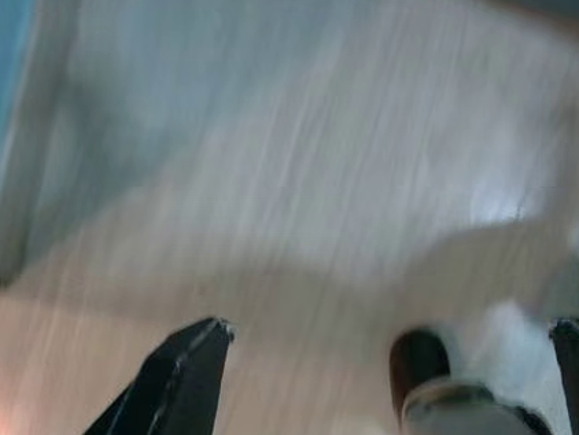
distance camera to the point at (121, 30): 0.651 m
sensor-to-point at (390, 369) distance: 0.623 m
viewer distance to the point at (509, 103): 0.598 m
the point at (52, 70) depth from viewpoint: 0.610 m
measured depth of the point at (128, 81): 0.658 m
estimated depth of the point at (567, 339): 0.101 m
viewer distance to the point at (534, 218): 0.602 m
